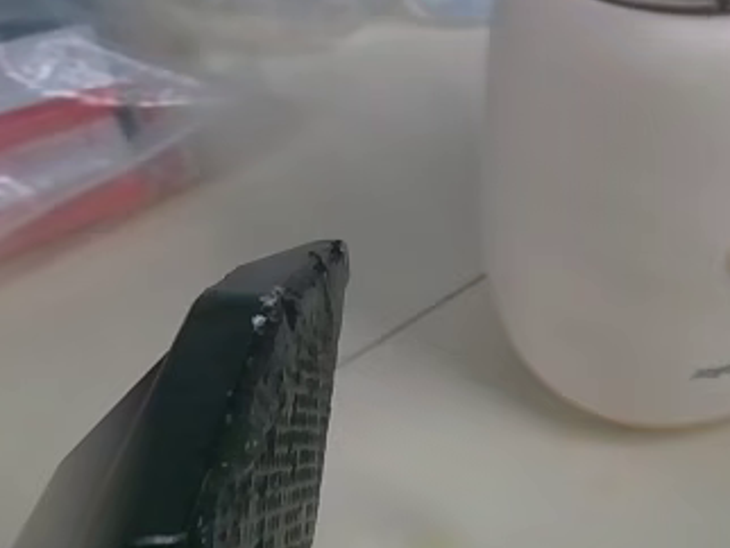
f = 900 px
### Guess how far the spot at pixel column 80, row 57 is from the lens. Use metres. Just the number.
0.443

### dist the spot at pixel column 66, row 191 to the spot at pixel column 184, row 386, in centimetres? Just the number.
36.0

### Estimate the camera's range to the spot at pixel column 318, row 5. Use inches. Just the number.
19.7

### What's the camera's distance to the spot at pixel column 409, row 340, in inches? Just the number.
13.8

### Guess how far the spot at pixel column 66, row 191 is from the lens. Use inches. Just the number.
16.1

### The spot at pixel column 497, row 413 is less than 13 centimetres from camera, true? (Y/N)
N.

